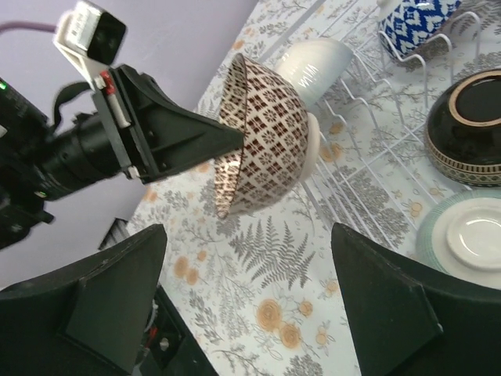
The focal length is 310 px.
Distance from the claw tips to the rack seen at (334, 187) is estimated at 29.0 centimeters.
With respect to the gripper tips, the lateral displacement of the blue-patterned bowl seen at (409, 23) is 16.8 centimeters right.
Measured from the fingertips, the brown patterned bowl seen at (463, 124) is 22.4 centimeters away.
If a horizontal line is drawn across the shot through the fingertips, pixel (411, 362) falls below it.
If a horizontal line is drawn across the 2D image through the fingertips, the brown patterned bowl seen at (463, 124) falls above it.
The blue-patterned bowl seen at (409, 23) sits 32.1 centimeters from the camera.
